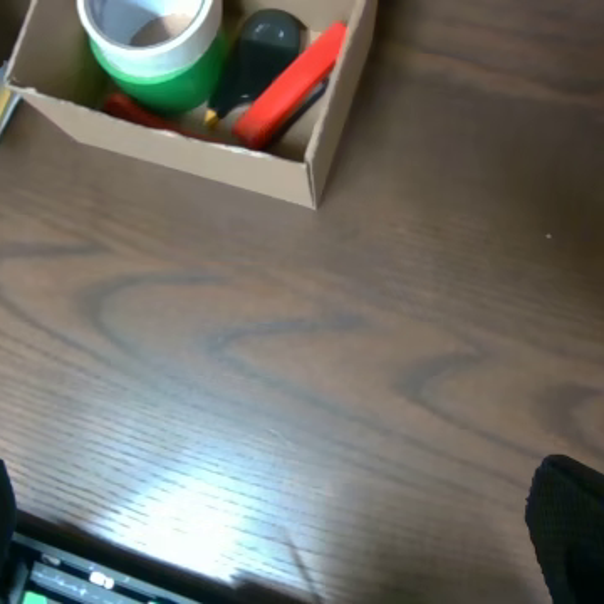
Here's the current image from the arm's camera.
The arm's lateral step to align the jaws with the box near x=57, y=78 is 14.2 centimeters to the left.
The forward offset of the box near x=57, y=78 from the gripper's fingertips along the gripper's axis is 31.7 centimeters.
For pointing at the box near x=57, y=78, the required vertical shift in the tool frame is up.
